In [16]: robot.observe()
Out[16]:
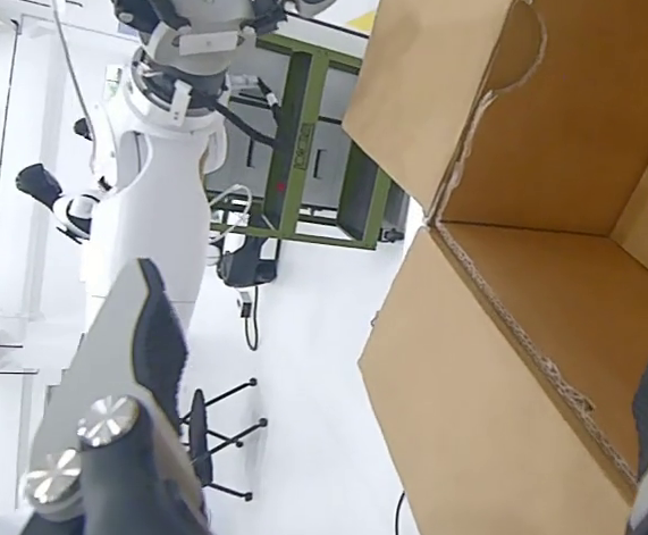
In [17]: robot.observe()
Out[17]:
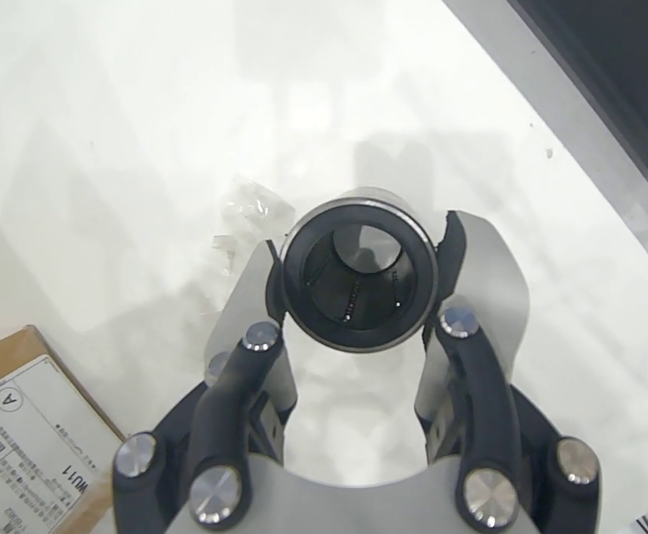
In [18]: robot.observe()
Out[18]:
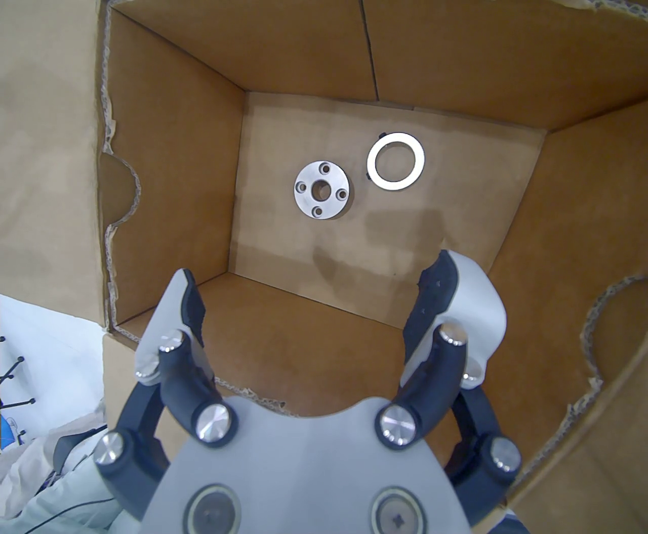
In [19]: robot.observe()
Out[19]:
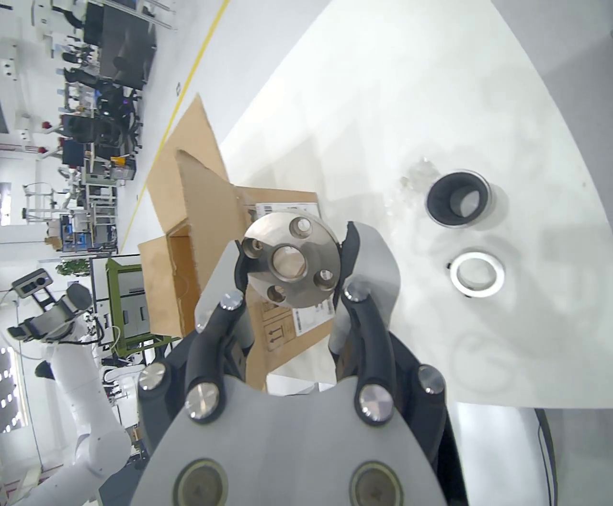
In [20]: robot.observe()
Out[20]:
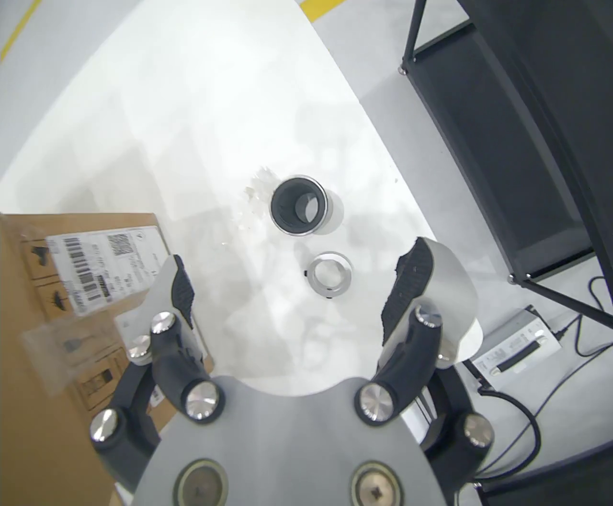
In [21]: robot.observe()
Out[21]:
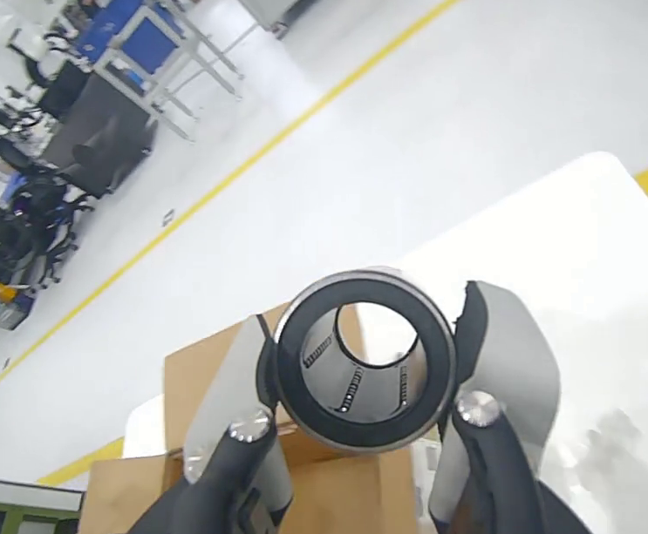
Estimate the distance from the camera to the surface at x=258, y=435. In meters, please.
0.08
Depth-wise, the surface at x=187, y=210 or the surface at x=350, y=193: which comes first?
surface at x=350, y=193
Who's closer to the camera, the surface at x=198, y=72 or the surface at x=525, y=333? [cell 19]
surface at x=525, y=333
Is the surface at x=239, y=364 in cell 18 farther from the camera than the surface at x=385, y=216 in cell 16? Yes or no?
no
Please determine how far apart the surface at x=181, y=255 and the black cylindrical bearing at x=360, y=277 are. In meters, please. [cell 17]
0.10
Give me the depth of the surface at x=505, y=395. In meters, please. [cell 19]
0.22
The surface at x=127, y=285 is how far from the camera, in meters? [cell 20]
0.24
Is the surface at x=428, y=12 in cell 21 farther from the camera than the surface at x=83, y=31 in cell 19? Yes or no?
no
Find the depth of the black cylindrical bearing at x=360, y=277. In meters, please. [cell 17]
0.14
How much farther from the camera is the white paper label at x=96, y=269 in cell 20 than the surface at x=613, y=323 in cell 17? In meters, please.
0.05
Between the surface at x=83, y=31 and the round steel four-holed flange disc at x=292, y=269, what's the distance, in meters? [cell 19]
4.63
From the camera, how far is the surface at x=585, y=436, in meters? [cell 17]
0.18
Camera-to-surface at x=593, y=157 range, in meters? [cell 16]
0.31
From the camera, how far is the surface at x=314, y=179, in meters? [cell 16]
2.02
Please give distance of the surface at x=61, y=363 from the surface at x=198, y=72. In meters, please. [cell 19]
2.55
